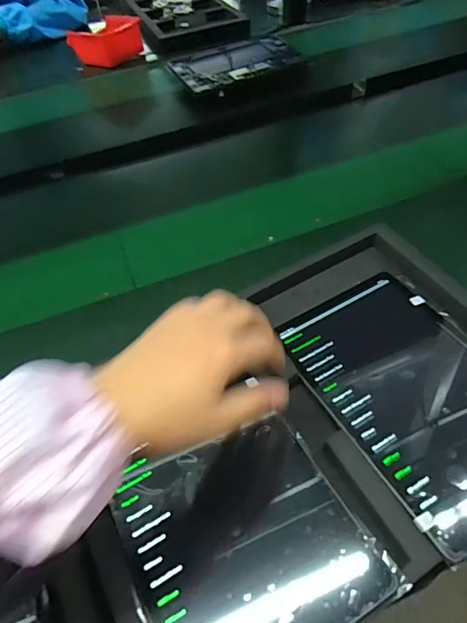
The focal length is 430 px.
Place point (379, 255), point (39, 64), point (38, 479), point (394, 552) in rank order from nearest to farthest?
point (38, 479) → point (394, 552) → point (379, 255) → point (39, 64)

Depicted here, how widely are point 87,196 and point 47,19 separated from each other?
2.007ft

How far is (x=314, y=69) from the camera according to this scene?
863 millimetres

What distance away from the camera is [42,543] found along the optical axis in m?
0.199

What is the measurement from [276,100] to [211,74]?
142 mm

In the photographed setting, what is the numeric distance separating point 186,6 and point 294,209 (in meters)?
0.834

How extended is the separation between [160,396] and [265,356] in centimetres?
8.2

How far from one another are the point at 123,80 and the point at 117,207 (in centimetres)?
38.2

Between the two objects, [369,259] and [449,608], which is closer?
[369,259]

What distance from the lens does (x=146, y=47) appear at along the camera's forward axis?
101.2cm

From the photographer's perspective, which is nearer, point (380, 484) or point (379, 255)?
point (380, 484)

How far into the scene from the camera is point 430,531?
0.325 metres

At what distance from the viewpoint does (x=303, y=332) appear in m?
0.458

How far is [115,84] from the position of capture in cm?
98.1

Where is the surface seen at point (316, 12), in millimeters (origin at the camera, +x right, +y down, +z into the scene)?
(201, -730, 1039)

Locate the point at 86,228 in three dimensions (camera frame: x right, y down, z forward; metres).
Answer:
(-0.272, -0.153, 0.785)

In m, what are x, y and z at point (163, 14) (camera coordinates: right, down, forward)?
(-0.181, -0.764, 1.097)

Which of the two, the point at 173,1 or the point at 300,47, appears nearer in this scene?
the point at 300,47

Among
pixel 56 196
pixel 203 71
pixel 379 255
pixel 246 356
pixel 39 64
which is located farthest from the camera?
pixel 39 64

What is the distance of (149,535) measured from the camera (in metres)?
0.346

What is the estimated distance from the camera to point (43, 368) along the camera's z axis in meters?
0.224

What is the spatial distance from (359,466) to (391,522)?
0.047 m

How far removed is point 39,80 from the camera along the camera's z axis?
44.02 inches
